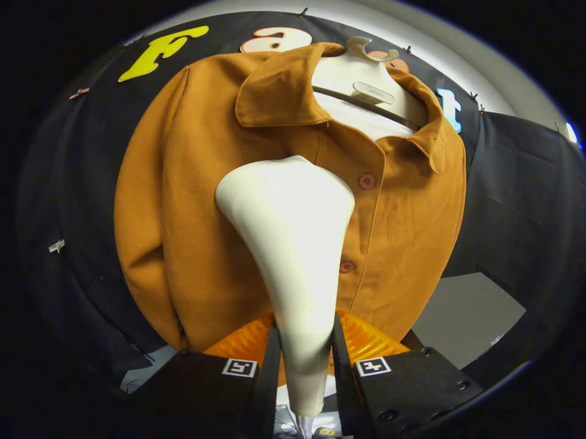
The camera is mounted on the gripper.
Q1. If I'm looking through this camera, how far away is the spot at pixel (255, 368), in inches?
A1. 2.3 inches

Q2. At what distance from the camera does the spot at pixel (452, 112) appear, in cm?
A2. 54.6 centimetres

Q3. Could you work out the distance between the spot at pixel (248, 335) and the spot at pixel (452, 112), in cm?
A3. 107.6 centimetres

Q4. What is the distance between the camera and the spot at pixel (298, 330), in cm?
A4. 9.8 centimetres

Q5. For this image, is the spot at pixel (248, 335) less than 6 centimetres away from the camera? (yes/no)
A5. no

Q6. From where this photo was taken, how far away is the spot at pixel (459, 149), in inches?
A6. 8.0 inches

